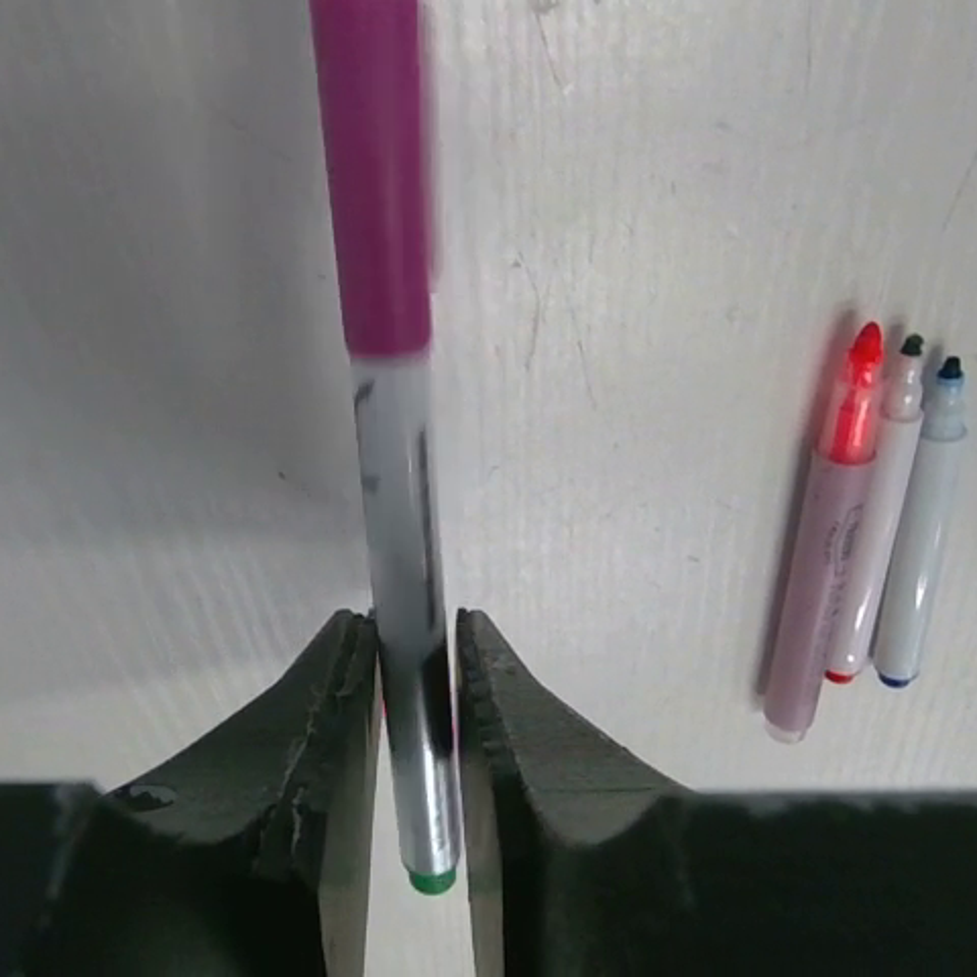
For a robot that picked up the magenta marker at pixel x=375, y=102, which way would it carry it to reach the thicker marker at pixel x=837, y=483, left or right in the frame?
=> Right.
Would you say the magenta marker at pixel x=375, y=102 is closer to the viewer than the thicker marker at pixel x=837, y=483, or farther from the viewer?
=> Closer.
